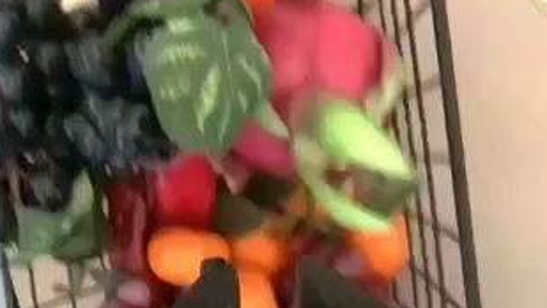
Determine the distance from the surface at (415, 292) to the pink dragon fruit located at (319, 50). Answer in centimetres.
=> approximately 15.8 cm
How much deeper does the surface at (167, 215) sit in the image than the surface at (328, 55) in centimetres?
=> approximately 4.3 cm
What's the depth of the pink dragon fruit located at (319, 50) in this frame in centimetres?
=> approximately 25.2 cm
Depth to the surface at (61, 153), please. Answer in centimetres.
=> approximately 24.3 cm
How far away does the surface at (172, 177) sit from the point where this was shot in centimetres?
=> approximately 29.1 cm
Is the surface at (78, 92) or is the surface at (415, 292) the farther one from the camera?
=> the surface at (415, 292)
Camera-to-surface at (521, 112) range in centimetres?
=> approximately 32.2 cm
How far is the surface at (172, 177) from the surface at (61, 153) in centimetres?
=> approximately 6.5 cm
